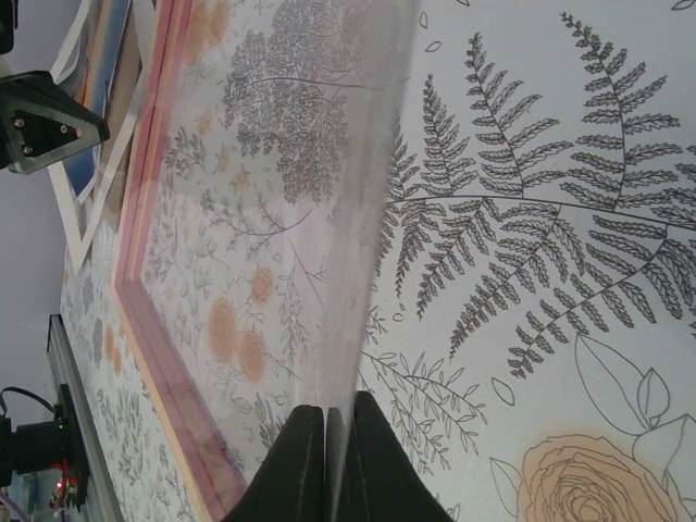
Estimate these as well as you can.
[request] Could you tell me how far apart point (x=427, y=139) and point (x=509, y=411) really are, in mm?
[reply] 92 millimetres.
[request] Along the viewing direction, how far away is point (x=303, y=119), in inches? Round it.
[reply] 9 inches.
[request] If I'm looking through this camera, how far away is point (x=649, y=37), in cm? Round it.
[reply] 11 centimetres.
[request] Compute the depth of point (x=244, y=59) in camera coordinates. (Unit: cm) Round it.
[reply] 27 centimetres.
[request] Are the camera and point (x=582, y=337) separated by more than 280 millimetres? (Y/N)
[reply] N.
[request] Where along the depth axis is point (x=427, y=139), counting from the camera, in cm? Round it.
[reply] 16 centimetres.
